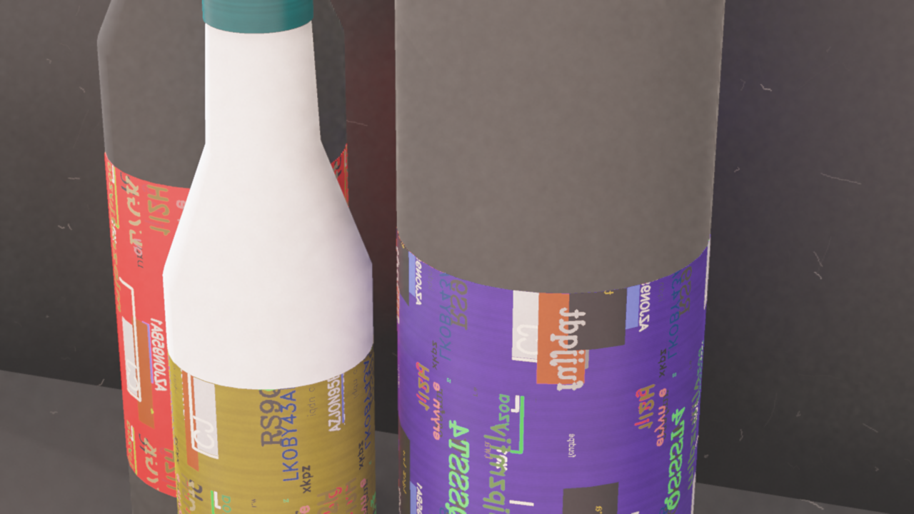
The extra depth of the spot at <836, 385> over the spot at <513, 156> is 19.3 cm.
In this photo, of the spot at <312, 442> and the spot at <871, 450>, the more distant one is the spot at <871, 450>.
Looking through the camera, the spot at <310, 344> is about 55.5 cm away.
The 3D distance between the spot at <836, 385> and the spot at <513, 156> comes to 23.7 cm.
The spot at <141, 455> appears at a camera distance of 65.2 cm.
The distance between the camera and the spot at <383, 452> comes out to 75.3 cm.
